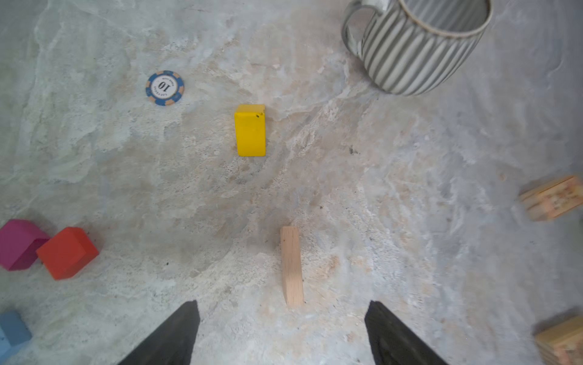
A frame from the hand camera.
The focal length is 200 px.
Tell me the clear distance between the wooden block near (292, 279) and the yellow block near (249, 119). about 8 centimeters
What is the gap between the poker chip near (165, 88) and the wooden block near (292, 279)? about 17 centimeters
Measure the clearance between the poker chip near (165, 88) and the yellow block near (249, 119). about 7 centimeters
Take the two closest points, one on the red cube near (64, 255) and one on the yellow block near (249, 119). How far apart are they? about 15 centimeters
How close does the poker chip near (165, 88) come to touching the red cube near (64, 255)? about 13 centimeters
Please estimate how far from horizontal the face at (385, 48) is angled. about 83°
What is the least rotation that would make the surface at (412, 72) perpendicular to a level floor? about 7°
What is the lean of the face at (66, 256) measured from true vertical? about 89°
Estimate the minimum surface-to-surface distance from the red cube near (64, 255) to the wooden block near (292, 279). about 16 centimeters
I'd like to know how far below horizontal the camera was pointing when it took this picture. about 73°
